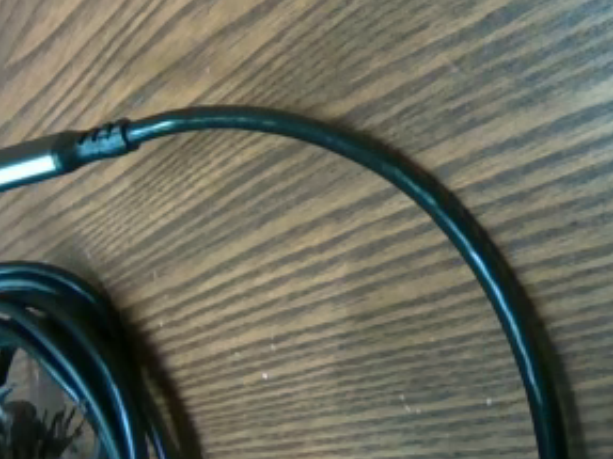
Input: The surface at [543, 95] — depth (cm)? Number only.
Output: 10.2
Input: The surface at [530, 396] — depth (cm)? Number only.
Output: 11.4
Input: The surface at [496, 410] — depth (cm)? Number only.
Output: 12.3
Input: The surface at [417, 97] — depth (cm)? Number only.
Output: 12.0
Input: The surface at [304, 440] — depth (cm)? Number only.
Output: 16.4
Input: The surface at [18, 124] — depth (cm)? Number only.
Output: 23.7
